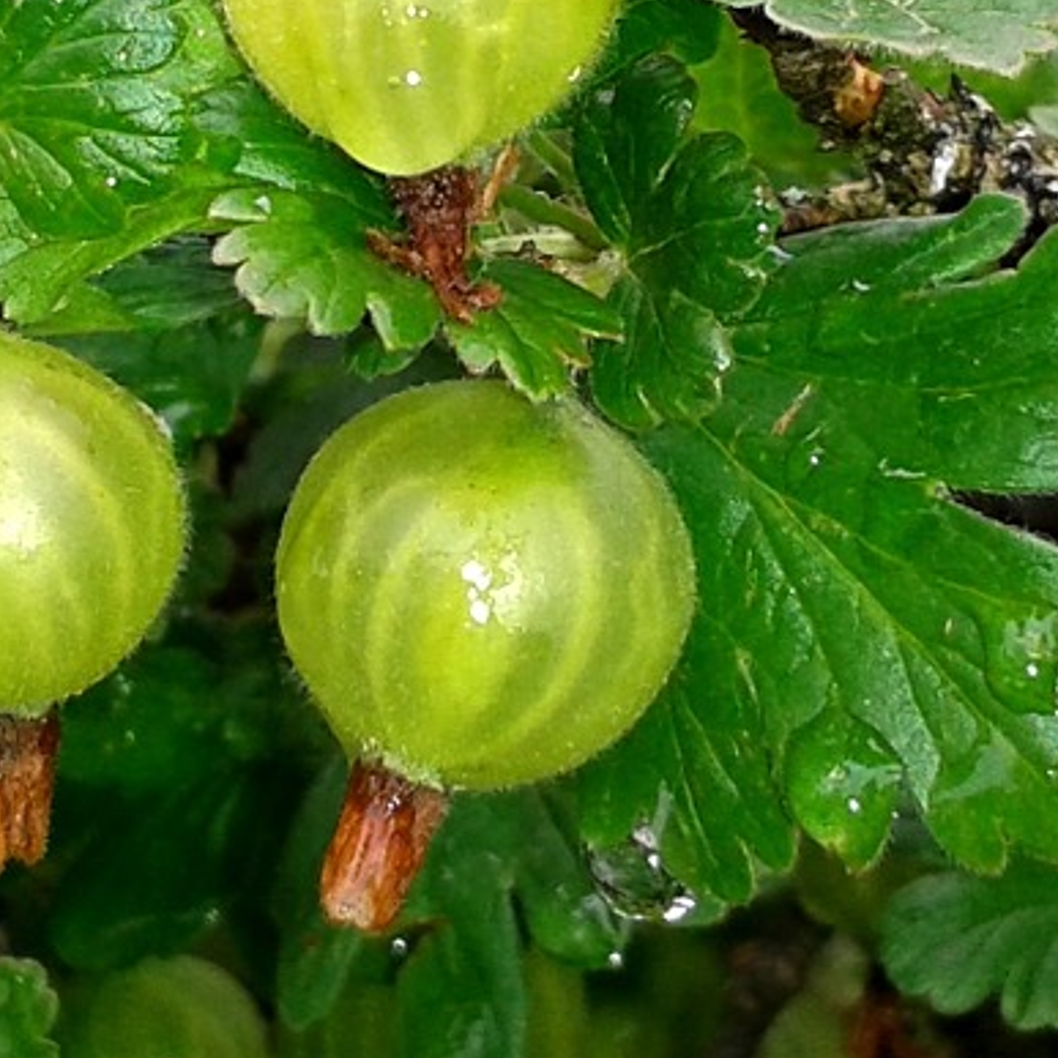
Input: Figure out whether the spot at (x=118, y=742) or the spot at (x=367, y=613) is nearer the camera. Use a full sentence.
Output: Between the spot at (x=367, y=613) and the spot at (x=118, y=742), the one more in the foreground is the spot at (x=367, y=613).
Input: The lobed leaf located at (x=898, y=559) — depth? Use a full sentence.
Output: The camera sees the lobed leaf located at (x=898, y=559) at a depth of 16.8 cm.
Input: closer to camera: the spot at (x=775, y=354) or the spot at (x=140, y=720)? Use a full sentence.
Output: In this photo, of the spot at (x=775, y=354) and the spot at (x=140, y=720), the one closer to the camera is the spot at (x=775, y=354).
